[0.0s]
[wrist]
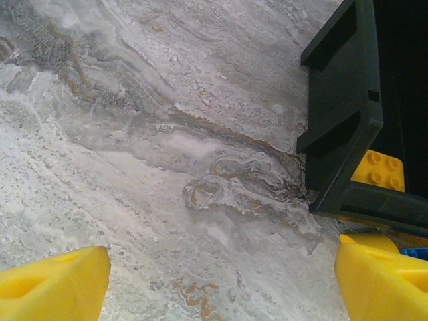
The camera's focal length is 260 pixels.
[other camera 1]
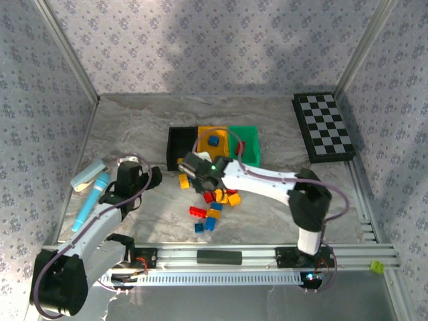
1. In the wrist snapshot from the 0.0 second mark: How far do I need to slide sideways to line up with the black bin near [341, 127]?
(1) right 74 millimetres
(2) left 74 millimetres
1
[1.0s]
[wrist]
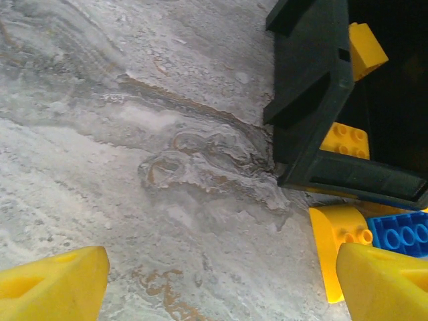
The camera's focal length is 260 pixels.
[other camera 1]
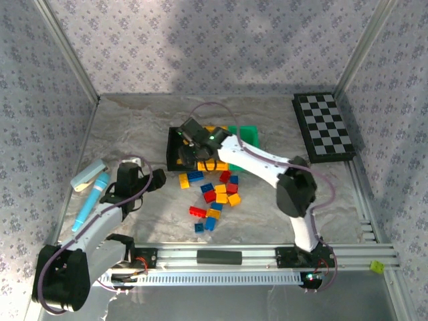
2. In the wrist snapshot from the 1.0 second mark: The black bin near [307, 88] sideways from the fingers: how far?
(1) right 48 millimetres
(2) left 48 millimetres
1
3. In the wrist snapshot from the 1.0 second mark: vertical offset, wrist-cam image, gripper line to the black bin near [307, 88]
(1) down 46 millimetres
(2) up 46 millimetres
2
